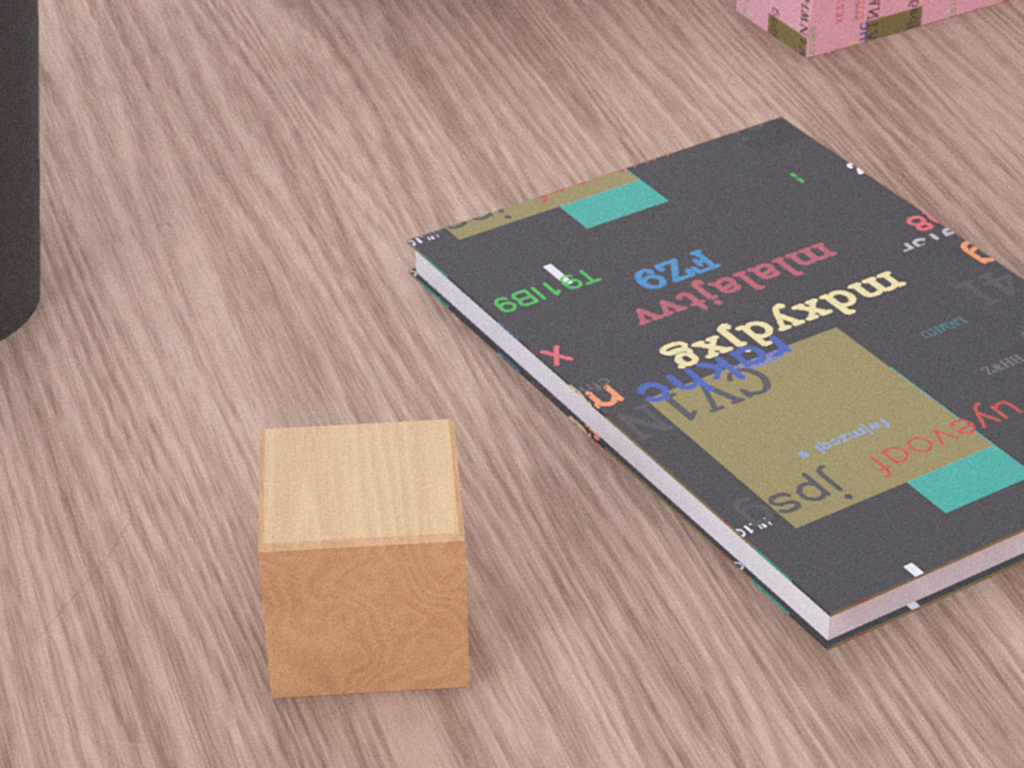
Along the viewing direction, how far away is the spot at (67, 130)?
around 30.3 inches
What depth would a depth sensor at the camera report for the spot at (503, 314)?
around 26.1 inches
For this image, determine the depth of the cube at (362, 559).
around 20.9 inches
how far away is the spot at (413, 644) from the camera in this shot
around 21.5 inches
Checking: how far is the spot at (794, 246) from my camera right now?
around 27.1 inches
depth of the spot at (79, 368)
around 26.1 inches
